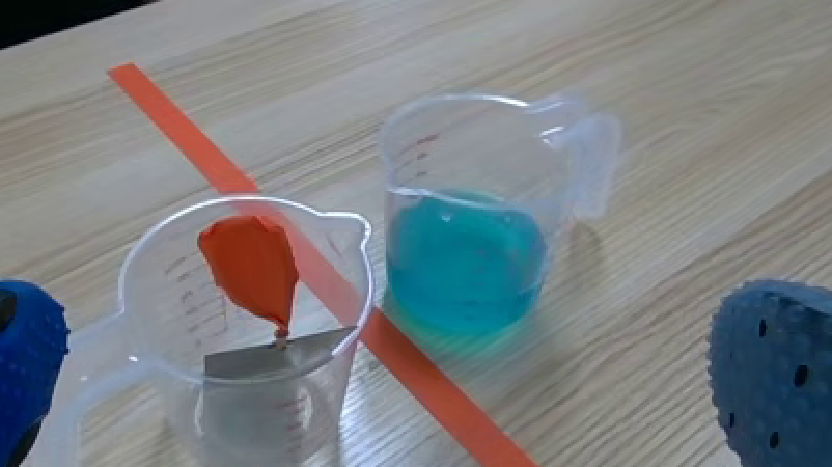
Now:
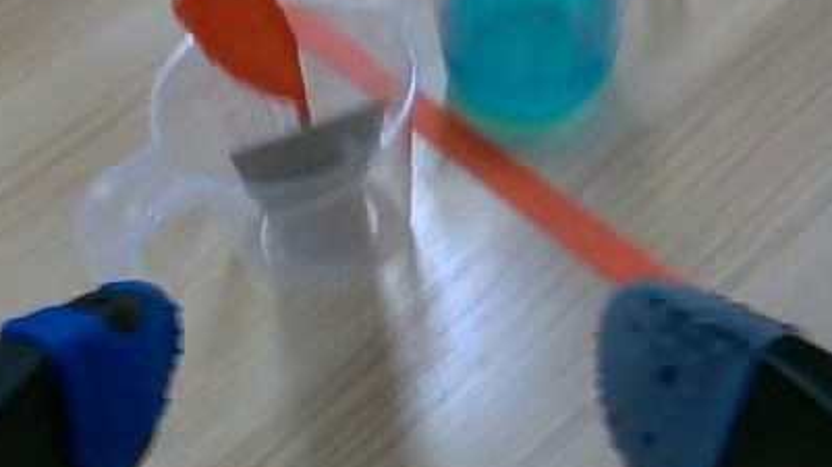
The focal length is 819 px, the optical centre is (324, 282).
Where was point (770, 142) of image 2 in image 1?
[666, 388]
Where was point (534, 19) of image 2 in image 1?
[475, 252]
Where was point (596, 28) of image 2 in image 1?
[527, 267]
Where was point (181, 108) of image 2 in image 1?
[146, 283]
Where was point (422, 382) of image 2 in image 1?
out of view
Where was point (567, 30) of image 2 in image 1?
[503, 265]
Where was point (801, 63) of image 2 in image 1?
[695, 320]
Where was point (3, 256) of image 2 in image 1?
out of view
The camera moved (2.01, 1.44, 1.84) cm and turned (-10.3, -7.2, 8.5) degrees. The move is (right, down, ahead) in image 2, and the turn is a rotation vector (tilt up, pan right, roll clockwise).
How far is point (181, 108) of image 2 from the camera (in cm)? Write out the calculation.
In image 1: (146, 283)
Lens distortion: small
Corrected for the turn = (146, 283) rotated by (10.3, 7.2, -8.5) degrees = (241, 155)
Parallax in x = 241 - 181 = 60 px
Pixels from centre = 241 - 324 = -83 px
Depth = (focal length × move right - pixels from centre × move ahead) / parallax = (819 × 2.01 - (-83) × 1.84) / 60 = (1646.19 - (-152.72)) / 60 = 1798.91 / 60 = 30.0 cm
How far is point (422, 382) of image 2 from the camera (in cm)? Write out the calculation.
In image 1: out of view, so can't triangulate
Estimated depth ≈ 30.8 cm
